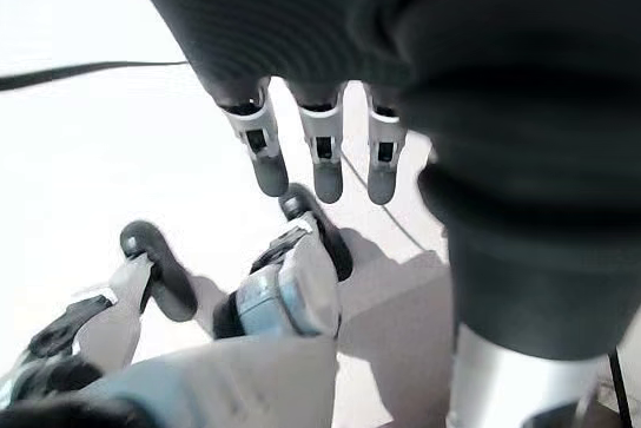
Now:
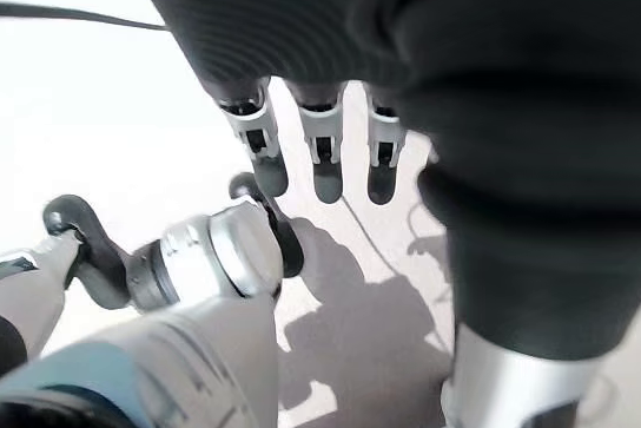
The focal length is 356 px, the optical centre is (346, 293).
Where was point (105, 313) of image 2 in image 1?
[174, 325]
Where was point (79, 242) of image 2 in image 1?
[152, 263]
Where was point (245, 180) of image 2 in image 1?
[294, 191]
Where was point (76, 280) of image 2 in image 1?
[149, 299]
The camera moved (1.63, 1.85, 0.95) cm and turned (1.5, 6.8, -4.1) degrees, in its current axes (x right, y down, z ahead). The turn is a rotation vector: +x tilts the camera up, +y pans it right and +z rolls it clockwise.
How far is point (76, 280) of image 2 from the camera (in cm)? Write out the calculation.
Same point in image 1: (149, 299)
Lens distortion: small
Corrected for the turn = (149, 299) rotated by (-1.5, -6.8, 4.1) degrees = (89, 292)
Shift in x = 89 − 76 = 13 px
Pixels from centre = 89 − 346 = -257 px
Depth = (focal length × move right − pixels from centre × move ahead) / shift = (356 × 1.63 − (-257) × 0.95) / 13 = (580.28 − (-244.15)) / 13 = 824.43 / 13 = 63.4 cm
